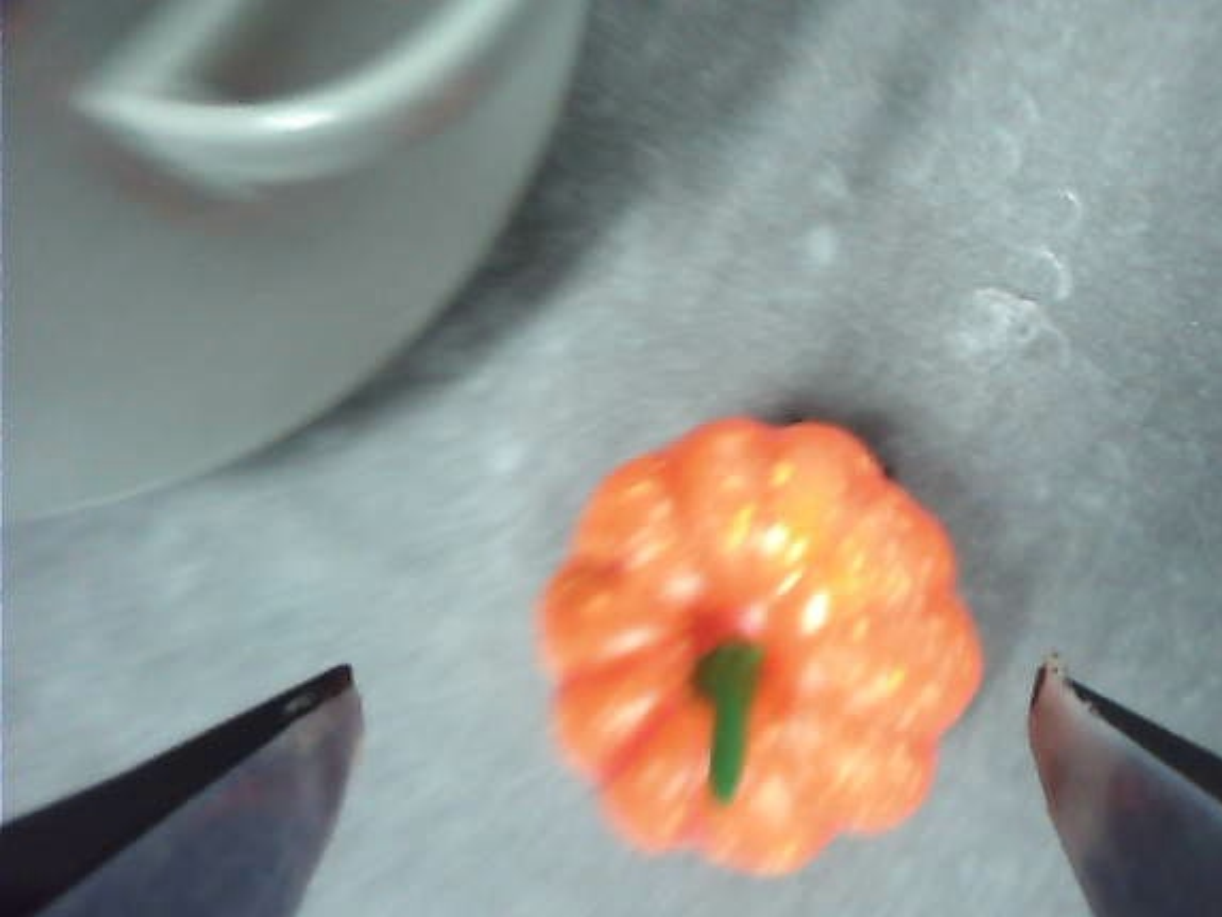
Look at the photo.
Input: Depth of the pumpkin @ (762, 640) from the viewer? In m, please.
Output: about 0.166 m
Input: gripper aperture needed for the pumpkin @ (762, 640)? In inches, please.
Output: about 3.1 in
